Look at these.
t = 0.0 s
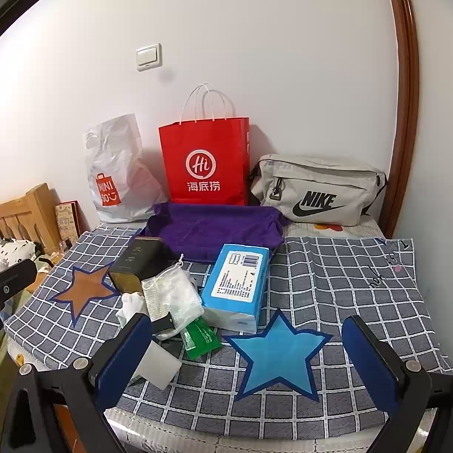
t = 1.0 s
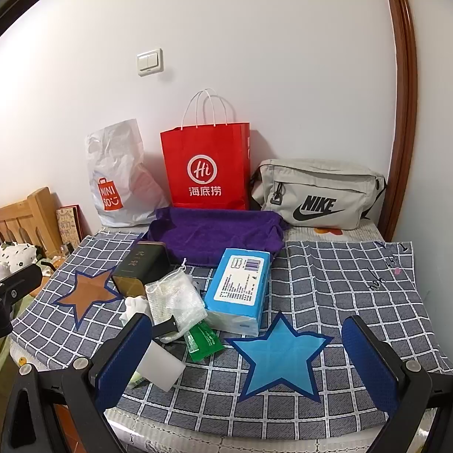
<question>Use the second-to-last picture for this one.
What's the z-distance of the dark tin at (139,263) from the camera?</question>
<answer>39.5 cm</answer>
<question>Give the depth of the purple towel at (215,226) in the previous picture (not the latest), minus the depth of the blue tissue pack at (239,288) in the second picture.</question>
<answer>23.8 cm</answer>
